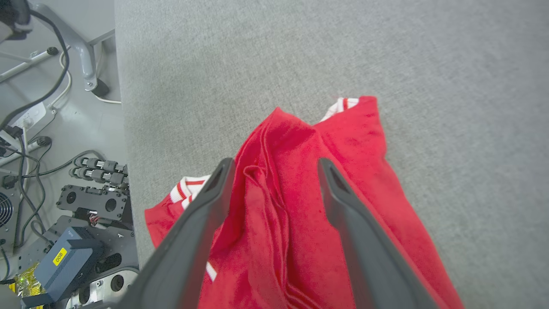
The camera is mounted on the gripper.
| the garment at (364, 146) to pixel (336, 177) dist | 5cm |
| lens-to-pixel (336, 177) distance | 9cm |
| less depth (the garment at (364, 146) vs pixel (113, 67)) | The garment at (364, 146) |
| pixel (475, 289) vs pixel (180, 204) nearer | Pixel (475, 289) |
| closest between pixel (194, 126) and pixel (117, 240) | Pixel (194, 126) |
